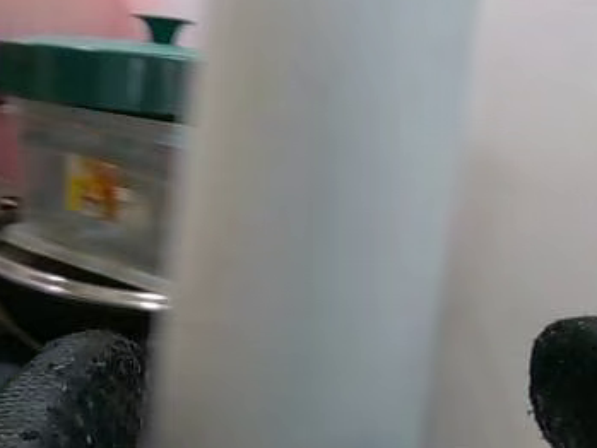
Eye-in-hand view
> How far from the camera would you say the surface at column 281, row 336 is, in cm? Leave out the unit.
8.2
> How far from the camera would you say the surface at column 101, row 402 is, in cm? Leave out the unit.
8.0
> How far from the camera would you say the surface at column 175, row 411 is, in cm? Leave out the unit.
8.8
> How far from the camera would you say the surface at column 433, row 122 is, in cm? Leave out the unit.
8.4
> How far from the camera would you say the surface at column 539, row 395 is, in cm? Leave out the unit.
9.8
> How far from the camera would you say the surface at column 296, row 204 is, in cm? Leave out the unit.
8.1
